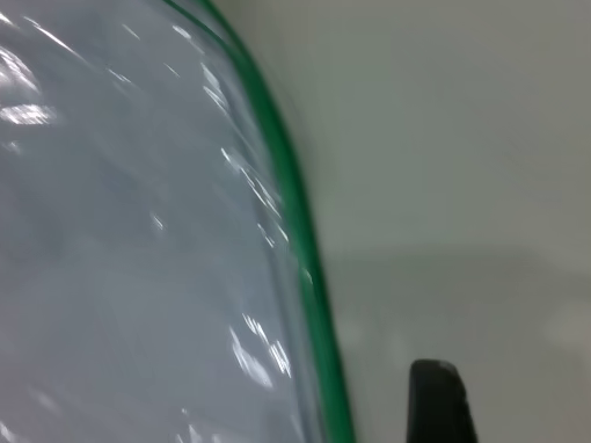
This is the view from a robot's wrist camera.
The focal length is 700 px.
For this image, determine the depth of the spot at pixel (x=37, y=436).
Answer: ~11.2 inches.
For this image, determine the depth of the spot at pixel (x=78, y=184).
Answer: ~11.6 inches.
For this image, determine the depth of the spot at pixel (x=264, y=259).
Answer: ~11.4 inches.
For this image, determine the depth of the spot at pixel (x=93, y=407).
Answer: ~11.2 inches.
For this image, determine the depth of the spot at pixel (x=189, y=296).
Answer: ~11.4 inches.
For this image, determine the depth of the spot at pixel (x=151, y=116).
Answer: ~11.6 inches.
